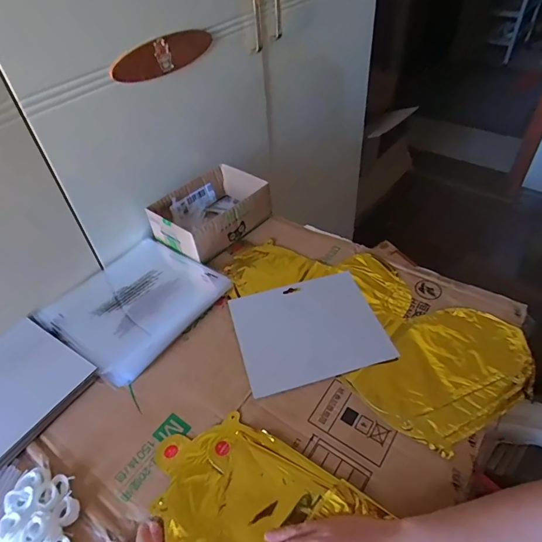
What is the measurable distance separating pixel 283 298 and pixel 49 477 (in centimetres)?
36.3

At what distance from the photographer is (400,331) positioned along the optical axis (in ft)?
1.804

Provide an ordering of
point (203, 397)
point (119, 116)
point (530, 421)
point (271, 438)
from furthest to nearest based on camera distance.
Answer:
point (530, 421), point (119, 116), point (203, 397), point (271, 438)

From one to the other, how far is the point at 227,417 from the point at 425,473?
0.225m

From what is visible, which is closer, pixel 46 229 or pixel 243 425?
pixel 243 425

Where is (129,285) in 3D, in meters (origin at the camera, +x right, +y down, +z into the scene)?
(-0.227, 0.024, 0.636)

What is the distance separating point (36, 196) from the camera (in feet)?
2.039

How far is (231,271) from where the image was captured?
0.648m

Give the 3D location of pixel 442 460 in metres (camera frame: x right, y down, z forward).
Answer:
(0.186, 0.205, 0.430)

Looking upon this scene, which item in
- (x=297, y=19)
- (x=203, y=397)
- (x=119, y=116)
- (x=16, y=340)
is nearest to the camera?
(x=203, y=397)

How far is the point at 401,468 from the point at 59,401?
417 mm

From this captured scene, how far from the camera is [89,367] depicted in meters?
0.524

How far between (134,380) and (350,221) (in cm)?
99.0

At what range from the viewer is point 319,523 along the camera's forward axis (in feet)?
1.224

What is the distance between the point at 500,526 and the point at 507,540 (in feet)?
0.035

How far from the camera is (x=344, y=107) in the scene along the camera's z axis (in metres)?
1.258

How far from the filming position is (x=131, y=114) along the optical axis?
63.9 centimetres

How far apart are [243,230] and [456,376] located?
0.406m

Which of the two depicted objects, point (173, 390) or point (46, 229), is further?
point (46, 229)

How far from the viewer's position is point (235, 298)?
0.604 meters

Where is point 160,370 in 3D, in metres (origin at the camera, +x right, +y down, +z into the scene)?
(-0.148, 0.133, 0.531)

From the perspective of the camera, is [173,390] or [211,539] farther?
[173,390]

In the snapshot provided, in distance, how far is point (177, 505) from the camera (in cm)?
40.2
